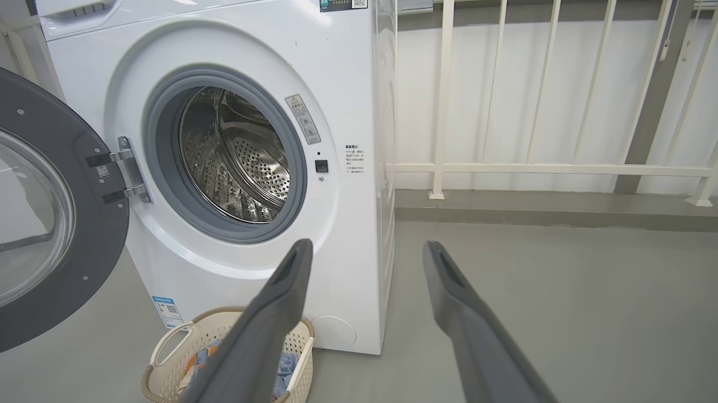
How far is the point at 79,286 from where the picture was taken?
488 millimetres.
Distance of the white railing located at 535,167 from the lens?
1196 millimetres.
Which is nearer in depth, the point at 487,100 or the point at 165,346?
The point at 165,346.
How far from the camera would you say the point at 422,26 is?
1089 millimetres.
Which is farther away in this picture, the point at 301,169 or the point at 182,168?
The point at 182,168.
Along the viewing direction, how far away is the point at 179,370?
539 millimetres.
